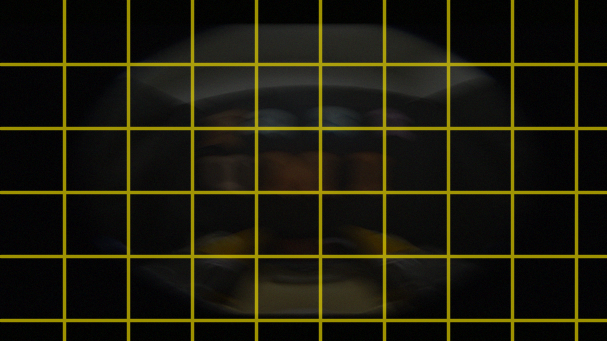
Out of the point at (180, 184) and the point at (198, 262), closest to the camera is the point at (198, 262).
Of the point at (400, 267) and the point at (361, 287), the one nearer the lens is the point at (400, 267).
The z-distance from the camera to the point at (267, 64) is 115cm.
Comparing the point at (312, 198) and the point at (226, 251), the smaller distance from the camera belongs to the point at (226, 251).
